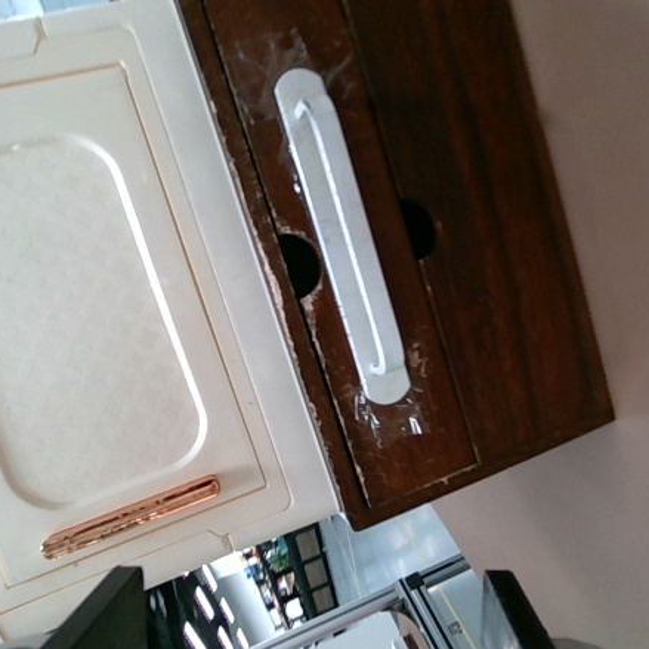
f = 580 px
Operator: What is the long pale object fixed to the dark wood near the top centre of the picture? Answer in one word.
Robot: Handle
Operator: What's the distance from my viewpoint to the silver bar handle at x=345, y=250?
Robot: 34.1 cm
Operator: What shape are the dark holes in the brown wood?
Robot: The holes are round.
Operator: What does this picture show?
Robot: It shows a tilted close view of a cream plastic front beside a worn dark brown wooden unit, with a bright room visible at the bottom.
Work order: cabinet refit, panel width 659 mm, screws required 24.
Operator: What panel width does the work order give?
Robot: The panel width is 659 mm.
